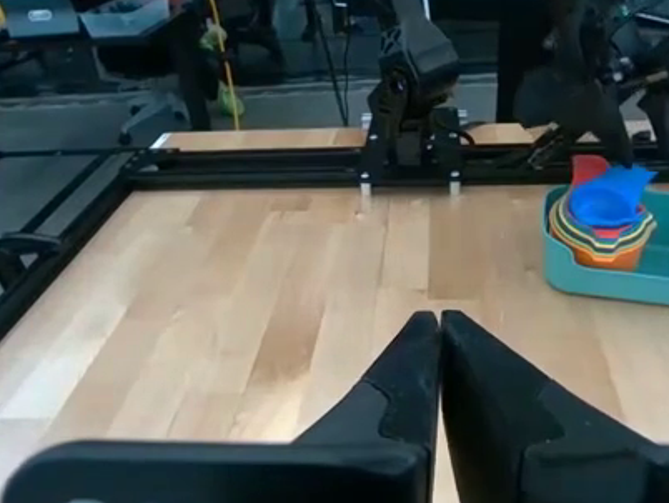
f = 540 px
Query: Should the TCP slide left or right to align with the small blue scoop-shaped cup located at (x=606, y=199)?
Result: The answer is right.
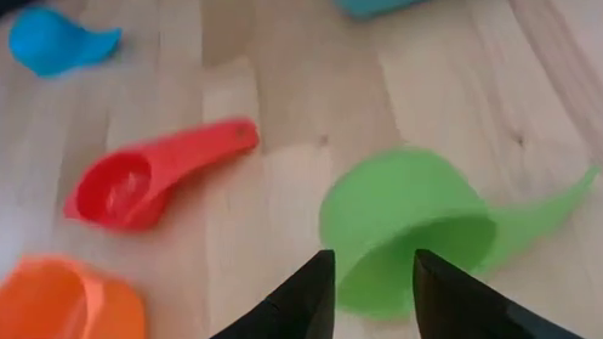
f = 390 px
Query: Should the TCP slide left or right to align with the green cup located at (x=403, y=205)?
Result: The answer is right.
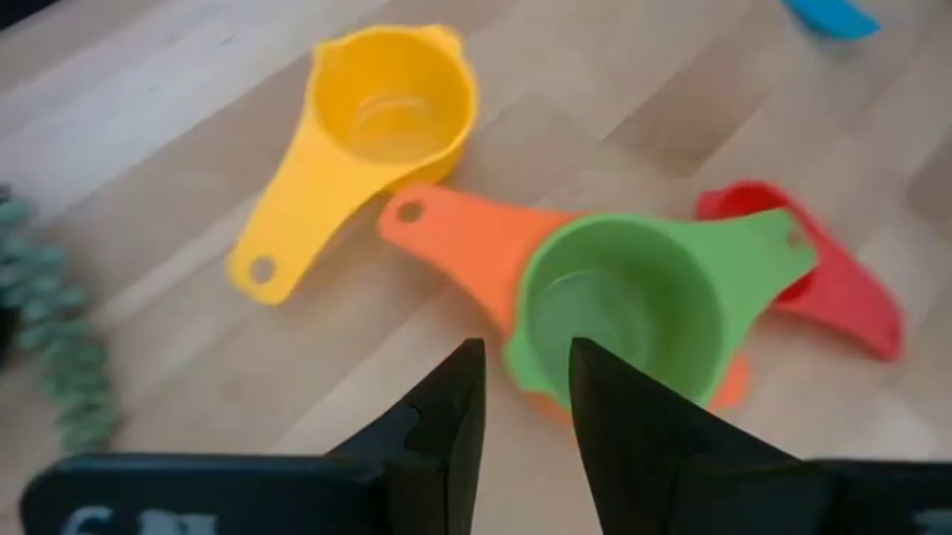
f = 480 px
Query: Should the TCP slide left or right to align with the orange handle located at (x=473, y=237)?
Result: The answer is left.
